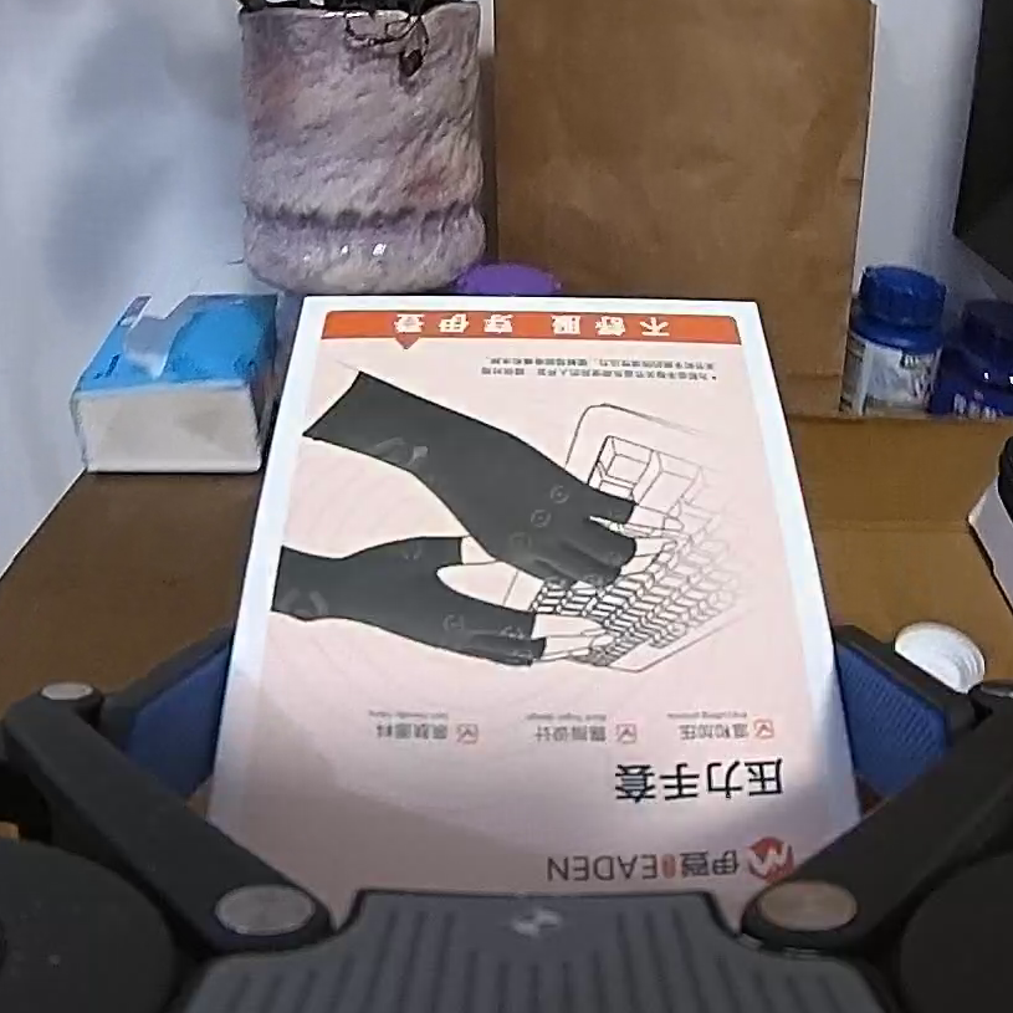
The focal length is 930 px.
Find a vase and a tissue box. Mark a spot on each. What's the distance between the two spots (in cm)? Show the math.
Vase: pixel (362, 178), depth ≈ 43.0 cm
Tissue box: pixel (175, 392), depth ≈ 45.8 cm
Difference in the image plane ≈ 14.6 cm
Depth difference = 45.8 − 43.0 = 2.8 cm
Distance = √(difference in the image plane² + depth difference²) = √(14.6² + 2.8²) = 14.9 cm
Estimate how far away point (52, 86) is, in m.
0.54
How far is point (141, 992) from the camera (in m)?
0.05
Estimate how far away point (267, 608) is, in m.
0.13
